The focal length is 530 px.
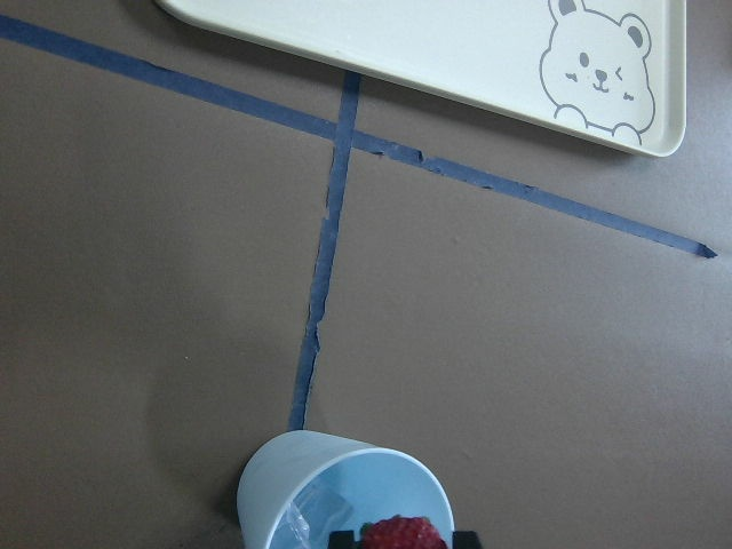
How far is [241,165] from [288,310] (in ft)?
0.247

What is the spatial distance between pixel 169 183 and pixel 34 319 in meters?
0.081

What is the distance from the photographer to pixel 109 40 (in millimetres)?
238

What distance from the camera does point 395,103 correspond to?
0.300m

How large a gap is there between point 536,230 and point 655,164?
131mm

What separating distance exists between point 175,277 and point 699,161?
40.2 centimetres

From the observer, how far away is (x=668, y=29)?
0.407m

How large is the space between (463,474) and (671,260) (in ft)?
0.763

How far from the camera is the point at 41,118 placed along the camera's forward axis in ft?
0.737

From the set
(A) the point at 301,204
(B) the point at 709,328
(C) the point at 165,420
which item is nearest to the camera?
(C) the point at 165,420

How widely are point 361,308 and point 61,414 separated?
146 millimetres

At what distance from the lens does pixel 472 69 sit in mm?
324

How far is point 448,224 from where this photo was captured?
1.024ft

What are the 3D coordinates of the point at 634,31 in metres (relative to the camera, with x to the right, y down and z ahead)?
(0.197, -0.181, 0.390)

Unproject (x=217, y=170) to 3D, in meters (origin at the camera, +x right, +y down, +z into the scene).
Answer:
(-0.071, -0.051, 0.256)

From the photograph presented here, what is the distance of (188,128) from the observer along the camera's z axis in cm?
25.1

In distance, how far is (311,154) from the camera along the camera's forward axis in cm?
27.7

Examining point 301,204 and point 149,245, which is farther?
point 301,204

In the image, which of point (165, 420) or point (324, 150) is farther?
point (324, 150)

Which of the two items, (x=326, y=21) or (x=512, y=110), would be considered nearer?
(x=326, y=21)

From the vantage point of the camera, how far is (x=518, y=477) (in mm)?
325

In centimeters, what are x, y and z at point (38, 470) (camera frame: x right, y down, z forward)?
(-13.5, 7.9, 21.8)

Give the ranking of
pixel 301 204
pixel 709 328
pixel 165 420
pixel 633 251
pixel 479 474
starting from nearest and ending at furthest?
pixel 165 420
pixel 301 204
pixel 479 474
pixel 633 251
pixel 709 328
